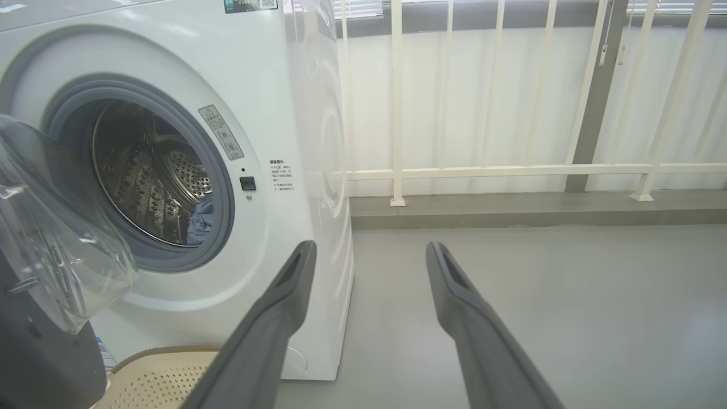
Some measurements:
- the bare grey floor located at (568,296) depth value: 83.7 cm.
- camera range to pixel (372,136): 131.7 cm.
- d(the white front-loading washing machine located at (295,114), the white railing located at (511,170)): 122.5 cm.
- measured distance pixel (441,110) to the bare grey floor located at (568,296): 89.4 cm.
